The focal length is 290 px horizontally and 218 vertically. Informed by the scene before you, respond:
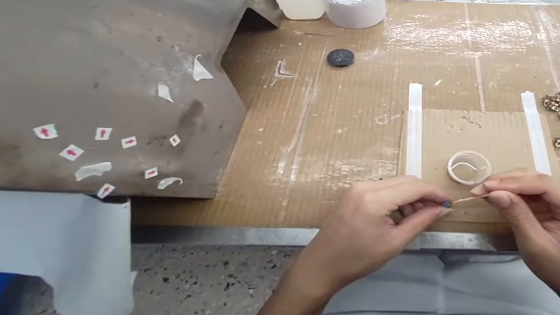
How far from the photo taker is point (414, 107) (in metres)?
0.301

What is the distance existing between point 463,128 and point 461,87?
0.069 m

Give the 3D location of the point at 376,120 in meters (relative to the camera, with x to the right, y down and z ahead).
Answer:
(0.099, -0.048, 0.315)

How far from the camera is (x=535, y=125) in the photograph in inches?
9.80

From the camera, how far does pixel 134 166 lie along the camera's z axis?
0.834ft

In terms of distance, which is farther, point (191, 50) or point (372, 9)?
point (372, 9)

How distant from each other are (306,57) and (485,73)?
22.8 centimetres

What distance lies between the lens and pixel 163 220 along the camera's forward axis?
0.366 m

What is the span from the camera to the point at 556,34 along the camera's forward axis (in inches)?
10.09

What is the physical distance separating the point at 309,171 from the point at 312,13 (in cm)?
27.1

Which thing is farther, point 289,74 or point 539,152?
point 289,74

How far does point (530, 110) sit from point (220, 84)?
0.328 m

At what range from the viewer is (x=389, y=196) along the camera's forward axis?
23.3 centimetres

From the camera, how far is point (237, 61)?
15.58 inches

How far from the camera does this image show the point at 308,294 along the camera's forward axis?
260 millimetres

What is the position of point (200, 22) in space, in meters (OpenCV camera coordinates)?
(-0.071, -0.150, 0.267)

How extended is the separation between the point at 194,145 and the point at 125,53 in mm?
114

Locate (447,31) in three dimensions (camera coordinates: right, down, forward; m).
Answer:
(0.204, -0.211, 0.309)

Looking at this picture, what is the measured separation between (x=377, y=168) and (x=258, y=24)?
0.302 meters

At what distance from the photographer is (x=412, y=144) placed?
294 mm
